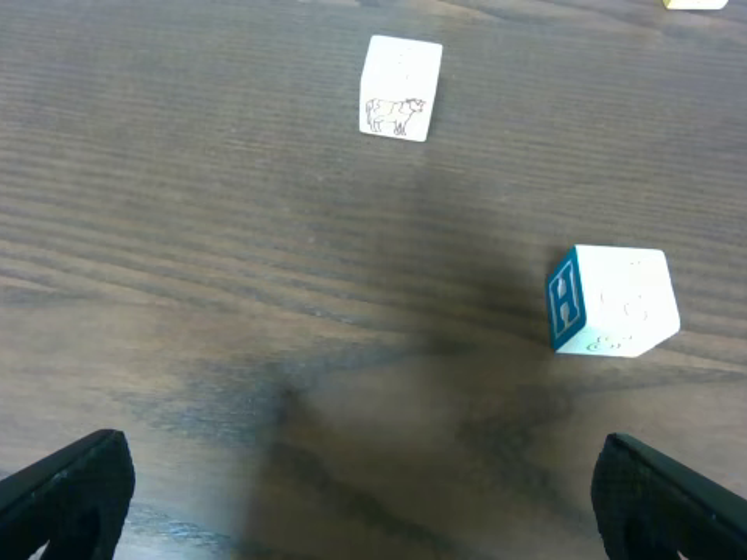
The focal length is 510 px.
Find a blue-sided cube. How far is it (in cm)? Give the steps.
Location: (564, 287)
Endpoints: (561, 260), (569, 337)
Size in pixels = sqrt((569 - 561)**2 + (337 - 260)**2) = 77 px
True size ~ 2.8 cm
Depth = focal length * true size / size in pixels = 510 * 2.8 / 77 = 18.5 cm
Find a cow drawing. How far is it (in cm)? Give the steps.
Location: (383, 111)
Endpoints: (366, 116), (411, 116)
Size in pixels = 411 - 366 = 45 px
True size ~ 2.0 cm
Depth = focal length * true size / size in pixels = 510 * 2.0 / 45 = 22.7 cm
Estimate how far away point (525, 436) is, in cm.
17.6
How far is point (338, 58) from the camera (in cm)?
24.8
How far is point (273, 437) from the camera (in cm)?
17.4
